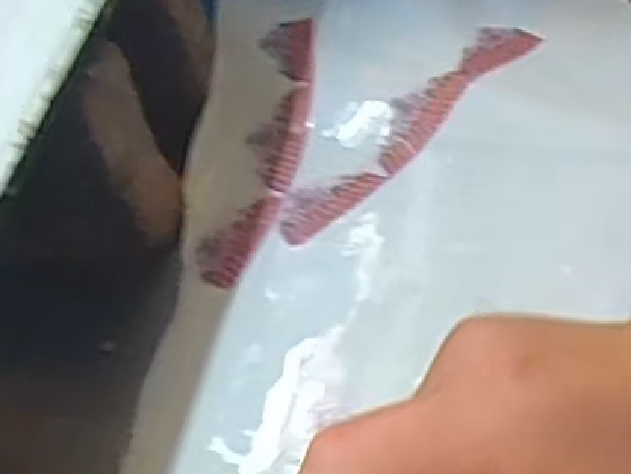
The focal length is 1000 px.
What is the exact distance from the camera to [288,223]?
559 millimetres

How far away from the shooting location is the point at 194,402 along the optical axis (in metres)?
0.495

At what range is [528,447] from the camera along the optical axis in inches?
9.23

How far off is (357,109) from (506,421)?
385 millimetres

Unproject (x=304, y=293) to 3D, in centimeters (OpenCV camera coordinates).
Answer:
(-0.3, 2.8, 52.0)

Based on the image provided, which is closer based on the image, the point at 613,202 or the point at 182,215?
the point at 613,202

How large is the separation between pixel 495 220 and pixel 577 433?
0.288m

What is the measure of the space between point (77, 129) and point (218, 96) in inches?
5.30

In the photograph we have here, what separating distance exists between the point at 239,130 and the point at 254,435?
0.202 meters

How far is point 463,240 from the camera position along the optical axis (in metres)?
0.514

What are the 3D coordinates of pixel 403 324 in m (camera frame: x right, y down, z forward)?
(0.044, 0.043, 0.493)

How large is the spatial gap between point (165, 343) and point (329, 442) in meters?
0.304

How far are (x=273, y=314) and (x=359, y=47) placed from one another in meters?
0.213

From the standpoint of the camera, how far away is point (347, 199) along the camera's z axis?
559 mm

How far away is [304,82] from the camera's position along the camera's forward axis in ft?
2.047

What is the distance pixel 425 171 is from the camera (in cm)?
54.8

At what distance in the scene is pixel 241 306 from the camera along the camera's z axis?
528mm

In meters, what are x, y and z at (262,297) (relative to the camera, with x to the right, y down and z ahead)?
(-0.024, 0.030, 0.525)

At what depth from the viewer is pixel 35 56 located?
1.579ft
